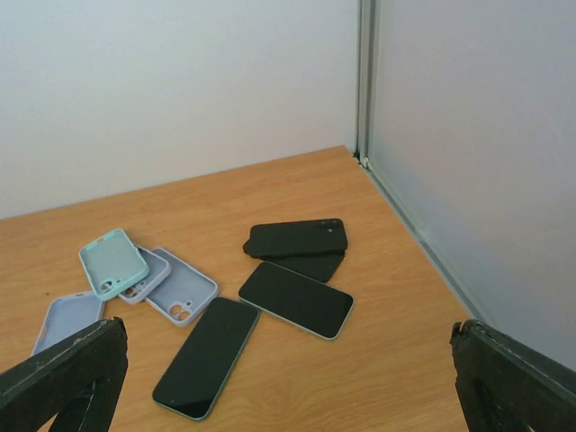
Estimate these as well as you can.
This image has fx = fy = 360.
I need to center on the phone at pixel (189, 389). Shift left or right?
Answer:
left
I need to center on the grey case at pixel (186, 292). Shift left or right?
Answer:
left
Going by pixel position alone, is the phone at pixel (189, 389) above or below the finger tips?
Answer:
below
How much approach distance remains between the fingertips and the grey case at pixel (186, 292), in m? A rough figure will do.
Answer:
0.32 meters
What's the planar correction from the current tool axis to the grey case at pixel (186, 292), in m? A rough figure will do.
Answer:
0.14 meters to the left, 0.24 meters down
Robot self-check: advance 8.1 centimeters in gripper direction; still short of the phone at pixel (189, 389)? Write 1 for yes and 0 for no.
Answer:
1
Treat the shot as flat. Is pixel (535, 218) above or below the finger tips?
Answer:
above
